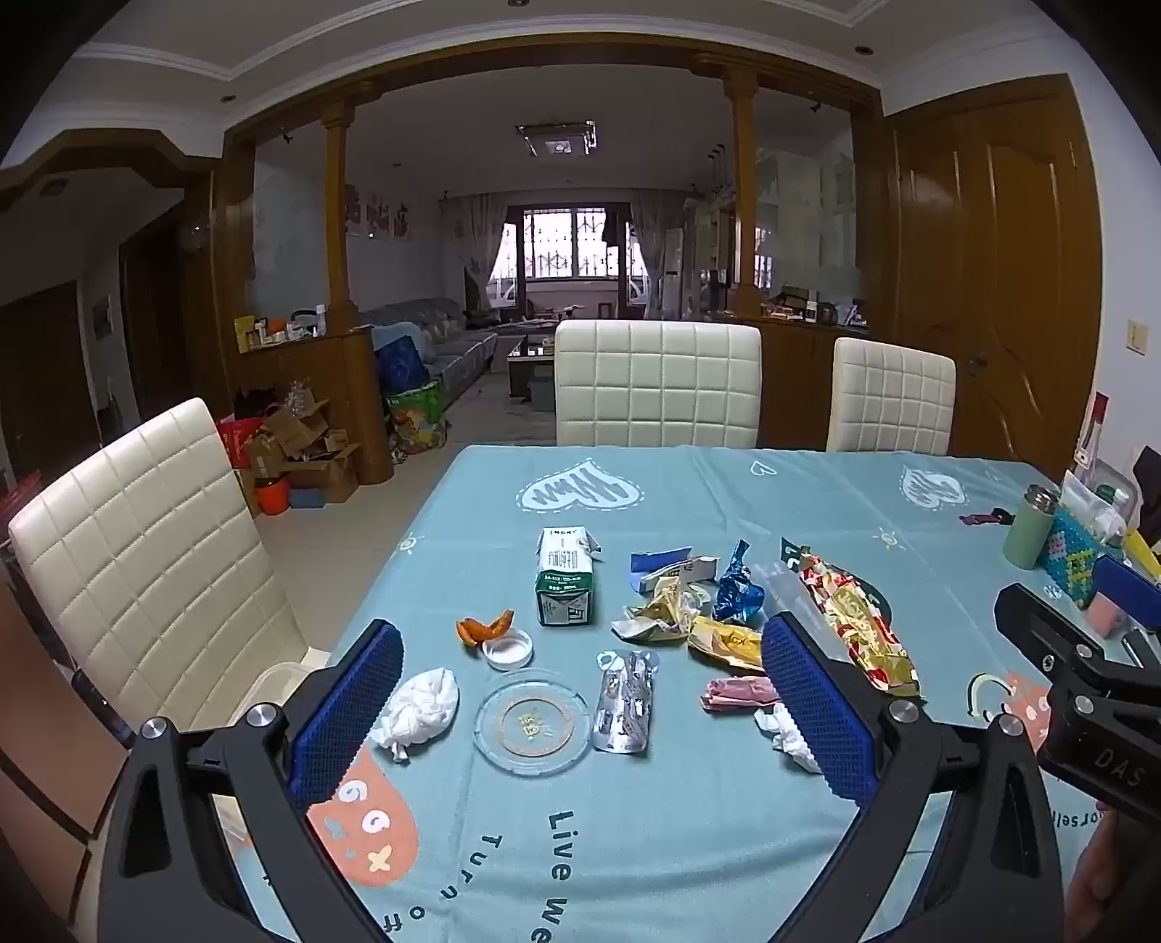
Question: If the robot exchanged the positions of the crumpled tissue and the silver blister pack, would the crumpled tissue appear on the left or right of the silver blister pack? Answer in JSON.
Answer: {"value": "right"}

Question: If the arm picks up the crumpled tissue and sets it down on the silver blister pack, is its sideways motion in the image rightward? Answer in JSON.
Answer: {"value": "yes"}

